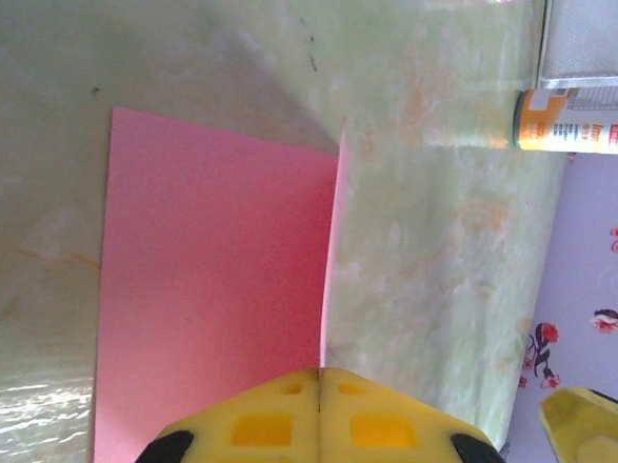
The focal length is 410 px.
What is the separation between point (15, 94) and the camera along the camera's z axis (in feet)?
0.272

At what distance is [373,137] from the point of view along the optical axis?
0.188m

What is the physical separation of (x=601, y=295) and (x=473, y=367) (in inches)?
14.11

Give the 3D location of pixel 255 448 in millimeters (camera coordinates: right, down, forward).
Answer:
(-8, 32, 61)

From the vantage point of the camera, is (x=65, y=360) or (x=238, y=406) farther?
(x=65, y=360)

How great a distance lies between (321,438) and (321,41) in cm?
13.3

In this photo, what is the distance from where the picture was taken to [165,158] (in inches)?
4.34

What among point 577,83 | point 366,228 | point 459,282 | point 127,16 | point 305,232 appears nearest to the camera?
point 127,16

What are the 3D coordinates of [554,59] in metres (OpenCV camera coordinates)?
(0.231, -0.162, 0.383)

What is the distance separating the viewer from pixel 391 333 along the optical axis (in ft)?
0.778

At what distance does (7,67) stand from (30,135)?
0.042ft

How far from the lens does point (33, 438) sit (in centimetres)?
9.6

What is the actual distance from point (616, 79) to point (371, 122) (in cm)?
30.8

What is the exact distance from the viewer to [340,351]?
0.649 ft

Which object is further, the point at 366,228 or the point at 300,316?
the point at 366,228

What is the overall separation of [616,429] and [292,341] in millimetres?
182

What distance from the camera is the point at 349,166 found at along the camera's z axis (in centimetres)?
17.7

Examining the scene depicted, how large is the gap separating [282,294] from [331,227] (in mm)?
36

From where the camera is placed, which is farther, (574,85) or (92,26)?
(574,85)

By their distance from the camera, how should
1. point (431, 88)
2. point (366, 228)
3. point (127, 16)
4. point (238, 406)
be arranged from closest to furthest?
point (238, 406) < point (127, 16) < point (366, 228) < point (431, 88)

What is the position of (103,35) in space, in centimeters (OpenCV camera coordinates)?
(-4.6, -4.4, 9.4)

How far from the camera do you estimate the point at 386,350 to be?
23.8 cm

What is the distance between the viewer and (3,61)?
8.1cm
